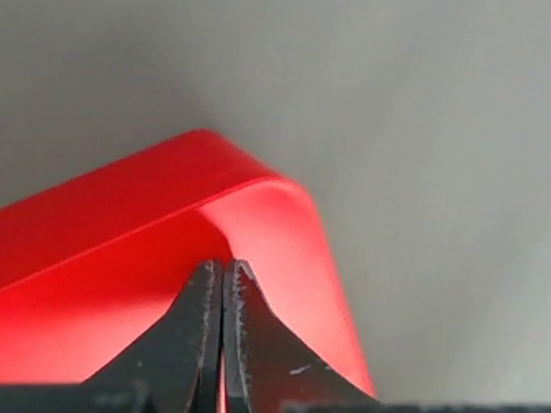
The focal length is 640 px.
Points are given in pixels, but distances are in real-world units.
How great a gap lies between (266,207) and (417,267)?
4.83 inches

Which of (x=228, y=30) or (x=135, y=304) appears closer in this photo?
(x=135, y=304)

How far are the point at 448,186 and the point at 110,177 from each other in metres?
0.13

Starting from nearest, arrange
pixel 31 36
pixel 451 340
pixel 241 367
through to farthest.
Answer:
pixel 241 367
pixel 31 36
pixel 451 340

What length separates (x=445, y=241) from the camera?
0.25 m

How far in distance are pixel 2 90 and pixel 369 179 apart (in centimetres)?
12.7

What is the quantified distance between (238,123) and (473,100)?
3.50 inches

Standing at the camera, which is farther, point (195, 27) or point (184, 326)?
point (195, 27)

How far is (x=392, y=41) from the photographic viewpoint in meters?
0.22

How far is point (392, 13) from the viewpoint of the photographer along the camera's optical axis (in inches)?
8.56

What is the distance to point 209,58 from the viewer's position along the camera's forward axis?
0.658 feet

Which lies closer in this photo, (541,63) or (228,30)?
(228,30)

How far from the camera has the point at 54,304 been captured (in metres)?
0.14

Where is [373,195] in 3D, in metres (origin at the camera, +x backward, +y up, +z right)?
(-0.235, 0.004, 0.035)

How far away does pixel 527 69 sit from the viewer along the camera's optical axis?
242 millimetres

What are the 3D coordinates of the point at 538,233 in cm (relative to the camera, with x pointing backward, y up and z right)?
(-26.7, -1.1, 10.5)

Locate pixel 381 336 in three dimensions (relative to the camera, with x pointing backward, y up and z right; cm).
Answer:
(-25.5, -5.1, 4.1)

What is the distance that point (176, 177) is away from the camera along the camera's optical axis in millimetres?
160

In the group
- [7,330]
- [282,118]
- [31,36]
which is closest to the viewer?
[7,330]

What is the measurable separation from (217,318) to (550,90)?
0.625 ft

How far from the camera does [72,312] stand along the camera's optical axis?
0.14 m

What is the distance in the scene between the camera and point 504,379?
284mm
